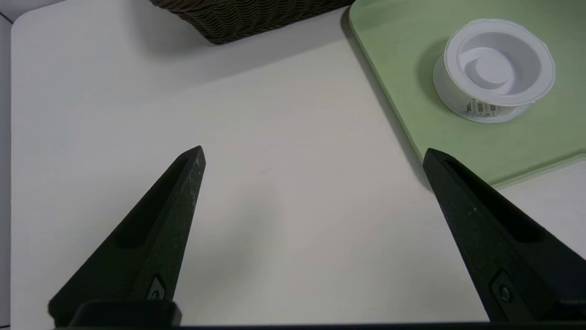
The tray at (404, 29) should sit in the middle of the final image. Trimming is not allowed, only adding canvas: which side, right or left? -> right
To approach the white container at (495, 65), should a gripper at the image's centre head right or left in the picture? -> right
Turning the camera which way, left or right, would succeed in moving the white container at (495, 65) toward the centre of the frame? -> right
